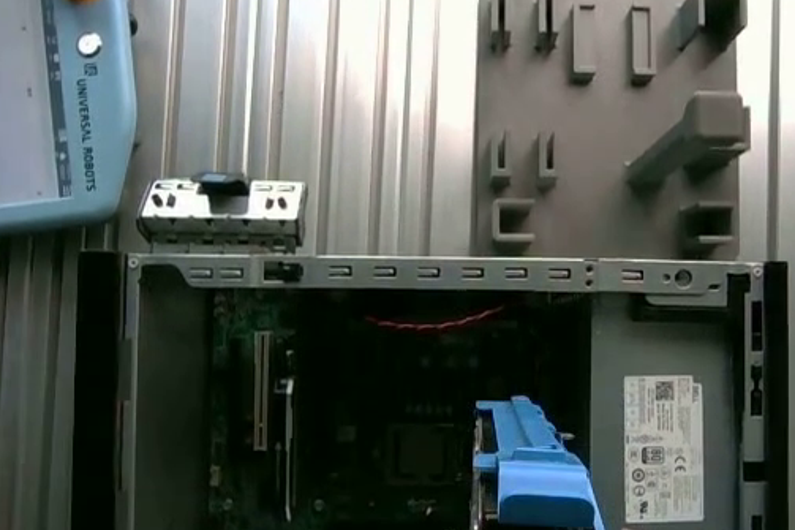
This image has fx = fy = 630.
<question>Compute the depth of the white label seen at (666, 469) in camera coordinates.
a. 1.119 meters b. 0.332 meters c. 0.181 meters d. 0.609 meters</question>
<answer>b</answer>
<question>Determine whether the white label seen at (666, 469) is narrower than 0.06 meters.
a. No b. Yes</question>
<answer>b</answer>
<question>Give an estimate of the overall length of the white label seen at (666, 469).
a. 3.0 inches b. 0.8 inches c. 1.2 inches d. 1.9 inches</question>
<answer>a</answer>
